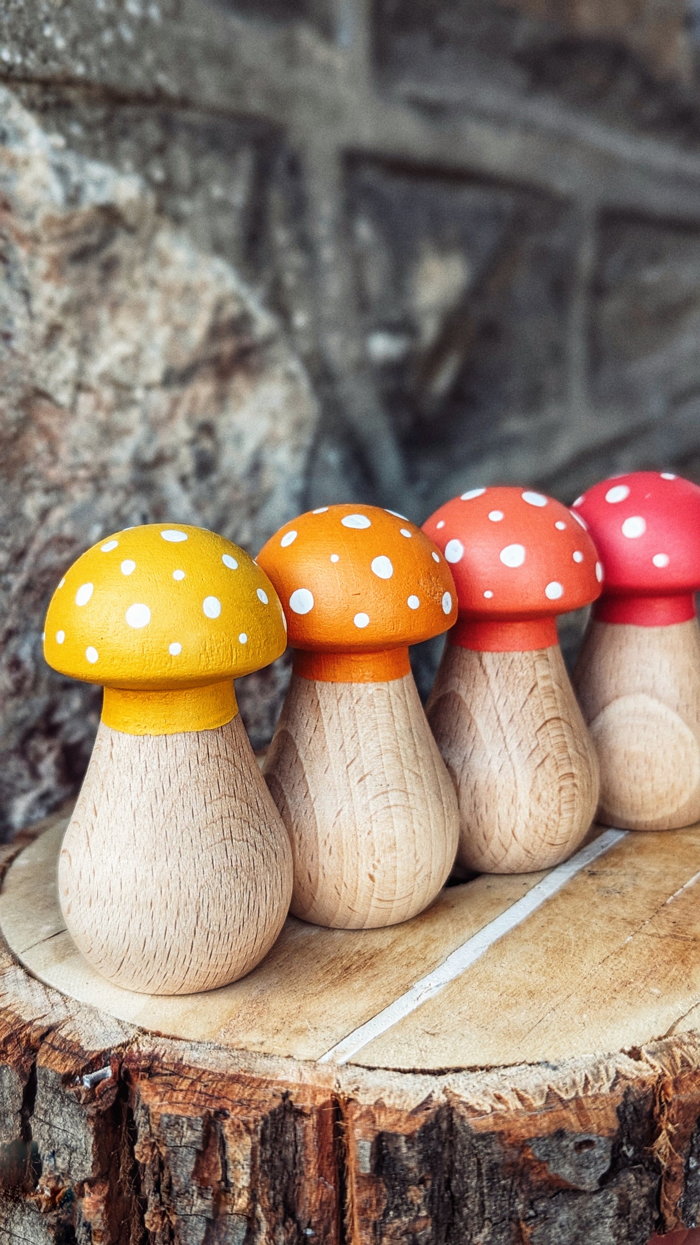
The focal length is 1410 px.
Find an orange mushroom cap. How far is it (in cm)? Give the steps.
Location: (356, 591)
Edge pixels: (277, 532), (426, 639)
Span in pixels = sqrt((426 - 277)**2 + (639 - 532)**2) = 183 px
Real span ~ 2.9 cm
Depth = focal length * real span / span in pixels = 1410 * 2.9 / 183 = 22.3 cm
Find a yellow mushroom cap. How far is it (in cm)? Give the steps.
Location: (163, 613)
Edge pixels: (46, 618), (280, 605)
Span in pixels = sqrt((280 - 46)**2 + (618 - 605)**2) = 234 px
Real span ~ 3.4 cm
Depth = focal length * real span / span in pixels = 1410 * 3.4 / 234 = 20.5 cm
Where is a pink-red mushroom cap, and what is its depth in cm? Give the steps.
Location: (513, 567)
Edge pixels: (478, 488), (548, 646)
Span in pixels = sqrt((548 - 478)**2 + (646 - 488)**2) = 173 px
Real span ~ 2.9 cm
Depth = focal length * real span / span in pixels = 1410 * 2.9 / 173 = 23.6 cm
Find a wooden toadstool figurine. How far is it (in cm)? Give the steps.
Location: (171, 762)
Edge pixels: (160, 523), (178, 994)
Span in pixels = sqrt((178 - 160)**2 + (994 - 523)**2) = 471 px
Real span ~ 7.0 cm
Depth = focal length * real span / span in pixels = 1410 * 7.0 / 471 = 21.0 cm
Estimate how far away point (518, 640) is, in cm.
24.9
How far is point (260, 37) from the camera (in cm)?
30.8
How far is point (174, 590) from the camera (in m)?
0.202
